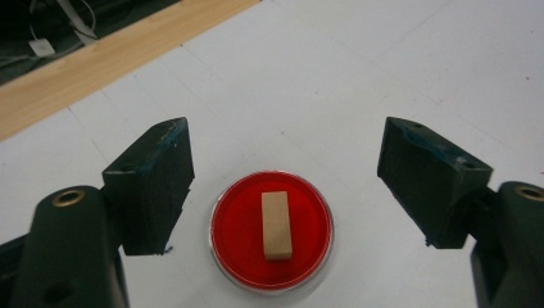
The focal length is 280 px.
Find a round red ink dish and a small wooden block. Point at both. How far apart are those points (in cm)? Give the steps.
Round red ink dish: at (240, 218), depth ≈ 18.2 cm
Small wooden block: at (276, 225), depth ≈ 15.4 cm
Offset across the image ≈ 2.3 cm
Depth offset = 18.2 - 15.4 = 2.8 cm
Distance = sqrt(offset across the image^2 + depth offset^2) = sqrt(2.3^2 + 2.8^2) = 3.6 cm
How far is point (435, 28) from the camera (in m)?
0.292
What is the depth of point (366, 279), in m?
0.173
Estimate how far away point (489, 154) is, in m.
0.215
